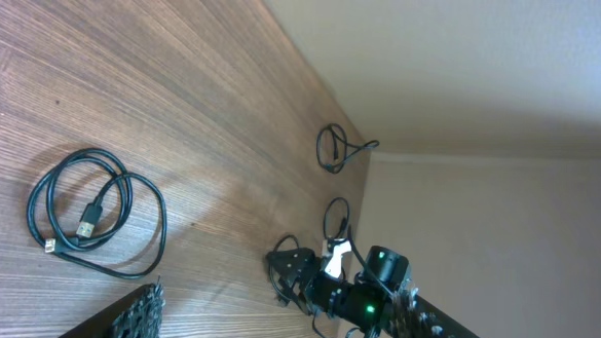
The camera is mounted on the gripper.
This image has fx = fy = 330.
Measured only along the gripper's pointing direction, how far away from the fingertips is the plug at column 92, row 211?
0.208 m

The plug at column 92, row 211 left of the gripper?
yes

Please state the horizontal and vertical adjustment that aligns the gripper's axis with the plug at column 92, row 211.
0.184 m to the left / 0.092 m down

